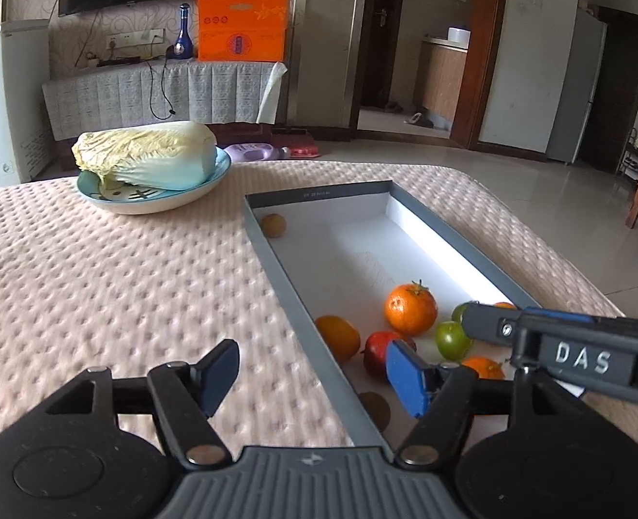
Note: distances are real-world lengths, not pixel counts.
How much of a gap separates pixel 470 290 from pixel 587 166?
4037mm

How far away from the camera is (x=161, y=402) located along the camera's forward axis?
75mm

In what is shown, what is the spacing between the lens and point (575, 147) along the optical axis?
8.796 feet

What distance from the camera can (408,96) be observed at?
3.319 meters

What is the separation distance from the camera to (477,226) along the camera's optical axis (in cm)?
42.9

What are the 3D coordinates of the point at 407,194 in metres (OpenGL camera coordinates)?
(0.096, 0.070, -0.380)

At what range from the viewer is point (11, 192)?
0.402 meters

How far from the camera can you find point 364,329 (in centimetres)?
26.5

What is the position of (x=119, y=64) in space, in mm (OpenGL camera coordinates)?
(-1075, 1063, -1532)

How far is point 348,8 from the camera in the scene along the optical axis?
1716 mm

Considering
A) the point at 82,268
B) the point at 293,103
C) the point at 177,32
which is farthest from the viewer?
the point at 293,103

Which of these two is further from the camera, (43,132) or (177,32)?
(177,32)

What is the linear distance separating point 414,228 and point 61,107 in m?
1.821

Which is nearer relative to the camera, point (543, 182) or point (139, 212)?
point (139, 212)

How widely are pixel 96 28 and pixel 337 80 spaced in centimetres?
149.1

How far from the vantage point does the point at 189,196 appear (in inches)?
14.75

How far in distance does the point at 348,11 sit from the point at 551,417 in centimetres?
222.0

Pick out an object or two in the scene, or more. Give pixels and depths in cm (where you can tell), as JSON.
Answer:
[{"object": "red fruit", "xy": [380, 349]}, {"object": "small brown fruit", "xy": [375, 407]}, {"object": "napa cabbage", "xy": [145, 160], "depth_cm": 37.3}]
